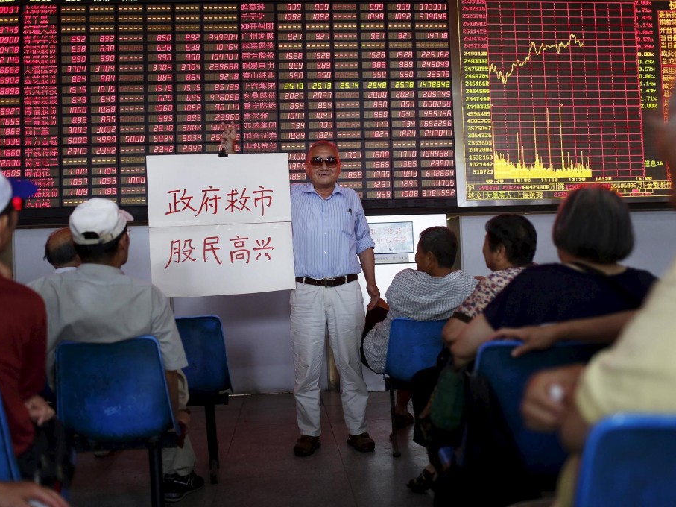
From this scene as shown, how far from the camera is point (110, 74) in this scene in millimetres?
4159

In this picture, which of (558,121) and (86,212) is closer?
(86,212)

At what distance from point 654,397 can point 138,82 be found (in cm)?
406

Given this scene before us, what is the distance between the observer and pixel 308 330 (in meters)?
3.50

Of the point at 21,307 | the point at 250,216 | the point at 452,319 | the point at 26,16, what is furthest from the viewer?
the point at 26,16

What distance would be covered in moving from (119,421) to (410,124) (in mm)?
2936

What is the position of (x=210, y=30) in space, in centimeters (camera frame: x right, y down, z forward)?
(-85, -149, 422)

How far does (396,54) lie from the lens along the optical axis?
14.2 feet

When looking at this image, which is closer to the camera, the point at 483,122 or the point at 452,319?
the point at 452,319

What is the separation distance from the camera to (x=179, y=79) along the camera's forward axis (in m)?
4.20

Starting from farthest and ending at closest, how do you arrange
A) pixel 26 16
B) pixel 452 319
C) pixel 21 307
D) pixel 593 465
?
1. pixel 26 16
2. pixel 452 319
3. pixel 21 307
4. pixel 593 465

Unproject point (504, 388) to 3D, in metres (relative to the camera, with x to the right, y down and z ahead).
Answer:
(0.41, 0.33, 1.55)

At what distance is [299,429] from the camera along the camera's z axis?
12.3ft

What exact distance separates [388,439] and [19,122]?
10.0ft

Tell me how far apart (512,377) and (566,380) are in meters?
0.70

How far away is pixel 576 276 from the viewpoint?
1.61 metres

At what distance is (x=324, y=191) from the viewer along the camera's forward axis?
364 cm

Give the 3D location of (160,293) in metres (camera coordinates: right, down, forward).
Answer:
(-0.62, 0.14, 2.22)

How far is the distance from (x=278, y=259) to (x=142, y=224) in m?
1.43

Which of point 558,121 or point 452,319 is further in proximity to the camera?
point 558,121

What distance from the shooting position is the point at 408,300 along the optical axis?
3.11 m

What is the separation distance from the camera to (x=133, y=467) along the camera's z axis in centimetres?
325

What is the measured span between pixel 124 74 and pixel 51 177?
822mm
